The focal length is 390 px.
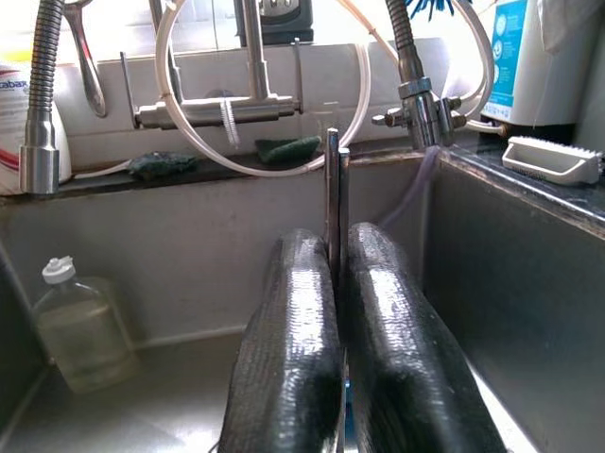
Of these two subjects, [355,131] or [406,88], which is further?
[355,131]

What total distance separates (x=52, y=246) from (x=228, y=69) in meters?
0.292

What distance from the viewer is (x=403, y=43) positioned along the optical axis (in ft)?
0.931

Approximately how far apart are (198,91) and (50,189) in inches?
9.18

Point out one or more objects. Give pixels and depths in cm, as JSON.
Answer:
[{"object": "thin metal utensil", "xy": [334, 188], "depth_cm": 7.9}]

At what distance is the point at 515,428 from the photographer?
360mm

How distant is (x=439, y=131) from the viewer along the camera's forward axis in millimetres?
297

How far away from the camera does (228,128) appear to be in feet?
1.322

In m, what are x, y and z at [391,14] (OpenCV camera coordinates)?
(0.066, -0.160, 0.286)

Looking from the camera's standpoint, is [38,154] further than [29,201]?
No

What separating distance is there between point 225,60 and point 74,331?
0.352 metres

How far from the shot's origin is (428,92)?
0.944 ft

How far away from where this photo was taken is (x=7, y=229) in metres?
0.417

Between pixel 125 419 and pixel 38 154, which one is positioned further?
pixel 125 419

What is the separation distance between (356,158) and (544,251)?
22.9 centimetres

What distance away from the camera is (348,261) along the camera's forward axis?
80 millimetres

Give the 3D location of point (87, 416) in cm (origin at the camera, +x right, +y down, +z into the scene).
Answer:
(-24.3, 21.3, 41.9)

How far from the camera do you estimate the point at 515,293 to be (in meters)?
0.341
